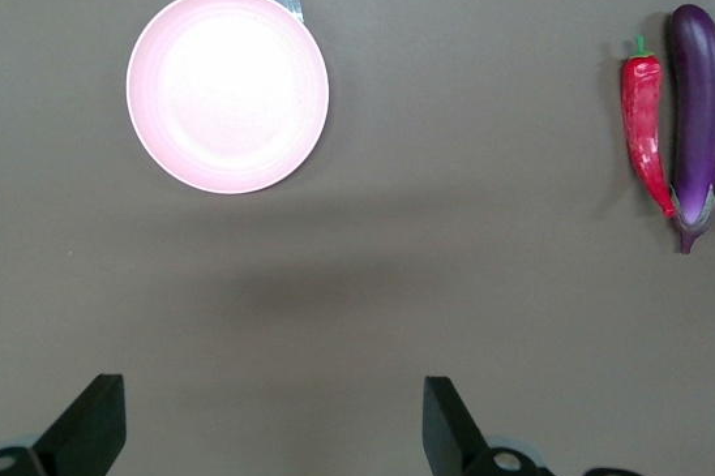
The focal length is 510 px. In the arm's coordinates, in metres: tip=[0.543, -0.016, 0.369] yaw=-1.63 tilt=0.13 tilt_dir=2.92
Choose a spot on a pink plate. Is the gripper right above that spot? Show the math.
Pink plate: pixel (227, 76)
Going straight down, the gripper lands at: (305, 179)
Offset right in the picture ≈ -0.075 m
Offset up in the picture ≈ 0.107 m
Picture right, in the arm's axes = (cos(yaw), sin(yaw)) = (cos(-1.63), sin(-1.63)) = (-0.059, -0.998)
Picture up, in the arm's axes = (-sin(yaw), cos(yaw)) = (0.998, -0.059)
Move = offset right × picture right + offset up × picture up = -0.075 × (-0.059, -0.998) + 0.107 × (0.998, -0.059) = (0.111, 0.069) m
Goal = tip + move = (0.543, -0.016) + (0.111, 0.069) = (0.654, 0.053) m
Distance to move = √(0.111² + 0.069²) = 0.131 m
Lined up (within 0.02 m)? 0.131 ≥ 0.02, so no
